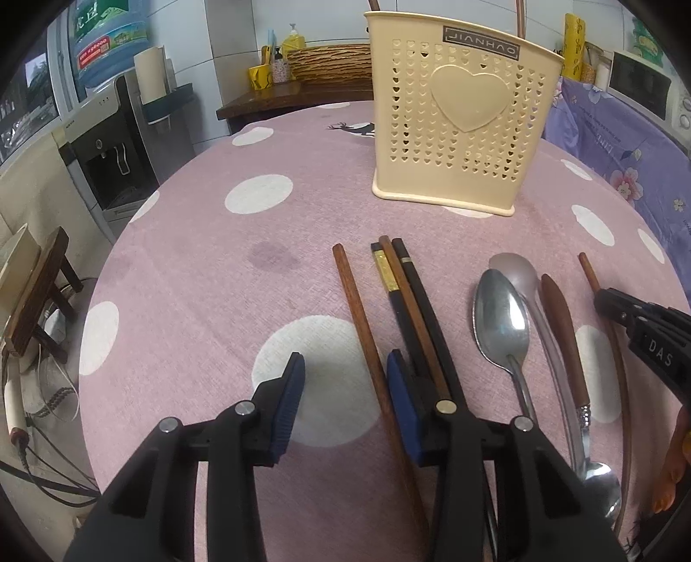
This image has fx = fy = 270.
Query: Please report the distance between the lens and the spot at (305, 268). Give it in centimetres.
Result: 17.1 centimetres
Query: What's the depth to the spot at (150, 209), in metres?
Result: 0.245 metres
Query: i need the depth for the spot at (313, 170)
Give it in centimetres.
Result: 25.5 centimetres
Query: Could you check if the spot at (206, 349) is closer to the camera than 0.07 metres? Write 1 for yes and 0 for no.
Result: 0
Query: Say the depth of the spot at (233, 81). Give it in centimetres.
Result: 65.2 centimetres
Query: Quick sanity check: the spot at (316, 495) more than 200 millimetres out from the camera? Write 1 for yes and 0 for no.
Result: 0
